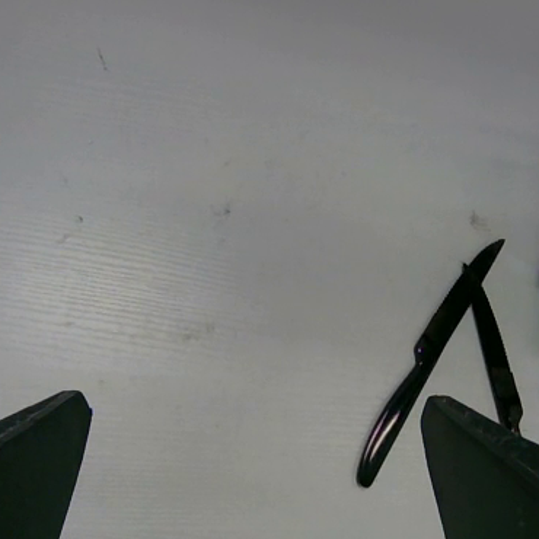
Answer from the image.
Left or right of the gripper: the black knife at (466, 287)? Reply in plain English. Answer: Right for the black knife at (466, 287).
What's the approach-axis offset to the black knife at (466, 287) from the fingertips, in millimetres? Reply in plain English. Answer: About 212 millimetres.
